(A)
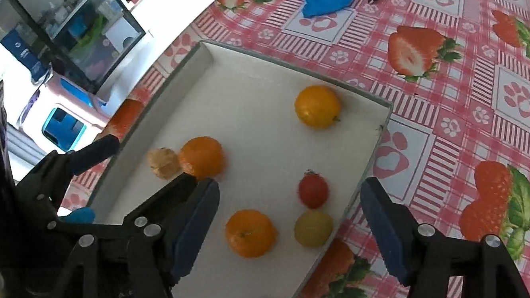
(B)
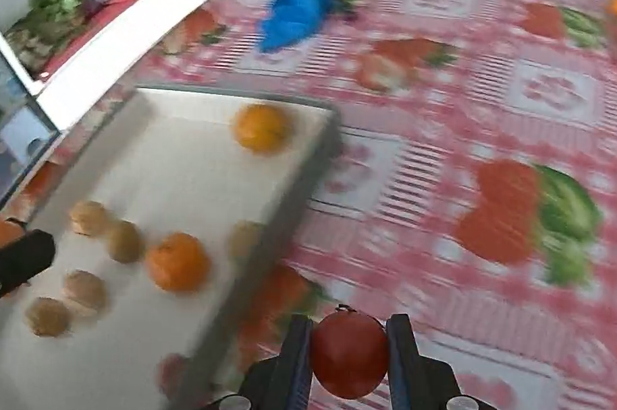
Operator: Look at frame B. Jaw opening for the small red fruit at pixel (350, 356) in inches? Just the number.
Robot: 1
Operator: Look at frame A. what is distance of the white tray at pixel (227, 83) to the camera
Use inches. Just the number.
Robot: 10
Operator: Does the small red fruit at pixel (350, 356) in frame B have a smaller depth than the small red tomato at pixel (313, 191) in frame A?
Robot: Yes
